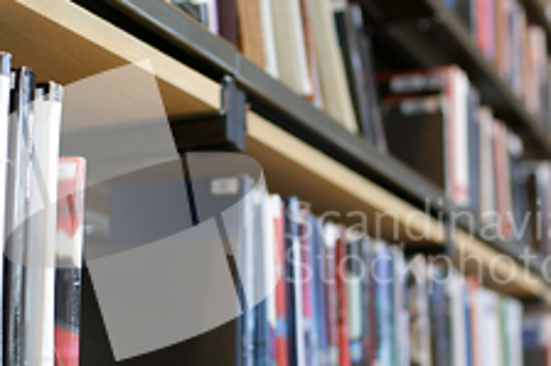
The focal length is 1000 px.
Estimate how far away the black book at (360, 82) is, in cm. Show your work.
Endpoints: (344, 0), (378, 147)
True size ~ 25.4 cm
Size in the image = sqrt((378 - 344)**2 + (147 - 0)**2) = 151 px
Distance = focal length * true size / size in the image = 1000 * 25.4 / 151 = 168.2 cm
